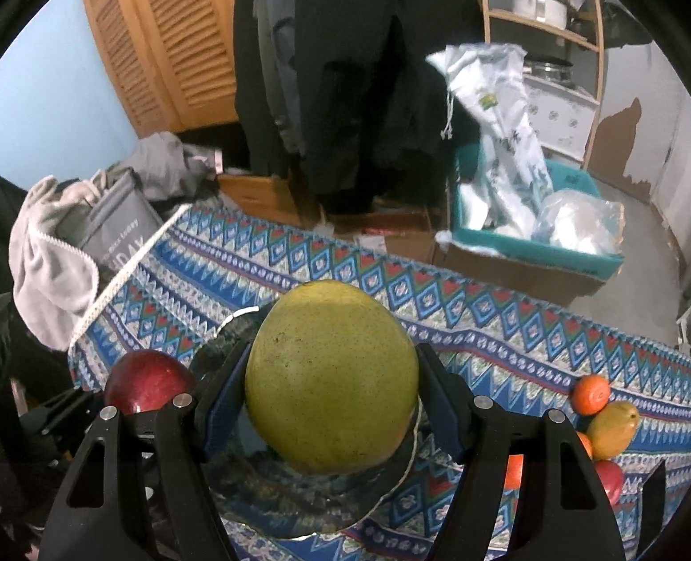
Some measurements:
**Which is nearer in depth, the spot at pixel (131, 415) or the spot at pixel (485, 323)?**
The spot at pixel (131, 415).

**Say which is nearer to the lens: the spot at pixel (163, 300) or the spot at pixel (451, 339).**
The spot at pixel (451, 339).

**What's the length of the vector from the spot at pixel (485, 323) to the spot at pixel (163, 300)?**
Around 0.449 meters.

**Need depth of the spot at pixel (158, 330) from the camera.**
Around 0.341 meters.

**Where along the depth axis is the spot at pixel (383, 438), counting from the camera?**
Around 0.080 meters.

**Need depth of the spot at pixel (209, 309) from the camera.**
Around 0.355 meters.

